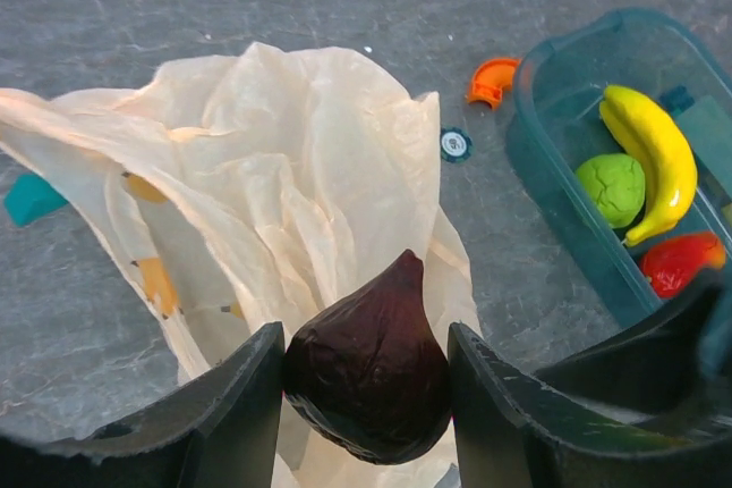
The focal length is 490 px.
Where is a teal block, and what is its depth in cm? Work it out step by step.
Location: (32, 195)
Endpoints: (21, 175), (42, 216)
Apparent size = √((42 − 21)² + (216 − 175)²) = 46 px
Actual size ≈ 3.4 cm
Depth = focal length × actual size ÷ apparent size = 490 × 3.4 ÷ 46 = 36.2 cm
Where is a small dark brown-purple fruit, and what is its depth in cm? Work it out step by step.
Location: (371, 366)
Endpoints: (334, 303), (435, 441)
Apparent size = √((435 − 334)² + (441 − 303)²) = 171 px
Actual size ≈ 4.8 cm
Depth = focal length × actual size ÷ apparent size = 490 × 4.8 ÷ 171 = 13.8 cm
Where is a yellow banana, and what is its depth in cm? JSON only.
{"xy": [660, 148], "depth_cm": 47.9}
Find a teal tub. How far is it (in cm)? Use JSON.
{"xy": [567, 233], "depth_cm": 48.6}
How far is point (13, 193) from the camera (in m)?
0.383
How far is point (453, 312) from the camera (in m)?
0.380
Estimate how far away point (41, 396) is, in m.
0.357
